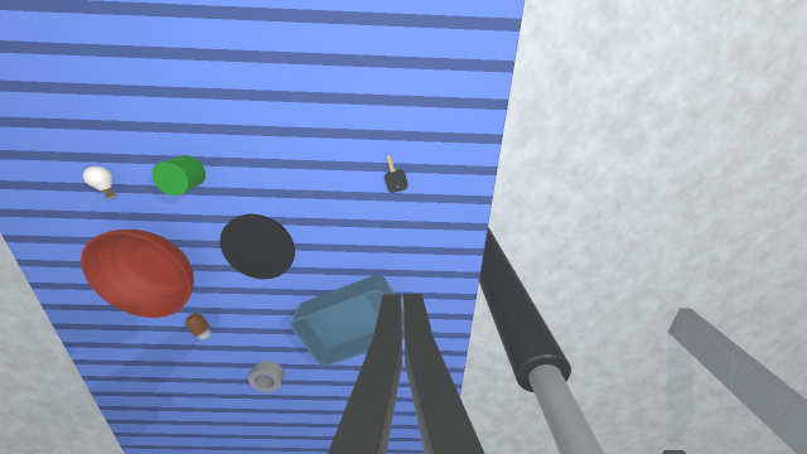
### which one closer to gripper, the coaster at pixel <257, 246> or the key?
key

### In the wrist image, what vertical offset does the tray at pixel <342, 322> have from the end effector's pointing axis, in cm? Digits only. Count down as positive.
25.7

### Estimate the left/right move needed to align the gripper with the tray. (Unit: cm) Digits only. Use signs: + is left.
9.1

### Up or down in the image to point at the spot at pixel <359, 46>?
up

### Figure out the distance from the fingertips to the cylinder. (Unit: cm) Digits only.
35.9

